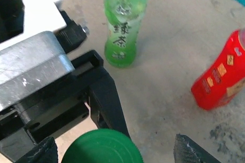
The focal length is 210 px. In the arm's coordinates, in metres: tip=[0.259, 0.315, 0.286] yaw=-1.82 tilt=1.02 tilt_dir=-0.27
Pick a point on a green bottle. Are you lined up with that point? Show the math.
Green bottle: at (123, 24)
Going straight down, the gripper lands at: (116, 146)
Offset right in the picture ~ 0.017 m
Offset up in the picture ~ 0.215 m
Picture right, in the arm's axes = (cos(yaw), sin(yaw)) = (cos(-1.82), sin(-1.82)) = (-0.247, -0.969)
Picture up, in the arm's axes = (-sin(yaw), cos(yaw)) = (0.969, -0.247)
Move = offset right * picture right + offset up * picture up = 0.017 * (-0.247, -0.969) + 0.215 * (0.969, -0.247) = (0.204, -0.070) m
Goal = tip + move = (0.259, 0.315) + (0.204, -0.070) = (0.463, 0.245) m
Length of the move = sqrt(0.204**2 + (-0.070)**2) = 0.216 m
Lined up (within 0.02 m)? 0.216 >= 0.02, so no
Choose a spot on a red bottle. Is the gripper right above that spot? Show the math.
Red bottle: at (232, 69)
Going straight down, the gripper lands at: (116, 146)
Offset right in the picture ~ 0.165 m
Offset up in the picture ~ 0.133 m
Picture right, in the arm's axes = (cos(yaw), sin(yaw)) = (cos(-1.82), sin(-1.82)) = (-0.247, -0.969)
Picture up, in the arm's axes = (-sin(yaw), cos(yaw)) = (0.969, -0.247)
Move = offset right * picture right + offset up * picture up = 0.165 * (-0.247, -0.969) + 0.133 * (0.969, -0.247) = (0.088, -0.193) m
Goal = tip + move = (0.259, 0.315) + (0.088, -0.193) = (0.347, 0.122) m
Length of the move = sqrt(0.088**2 + (-0.193)**2) = 0.212 m
Lined up (within 0.02 m)? 0.212 >= 0.02, so no
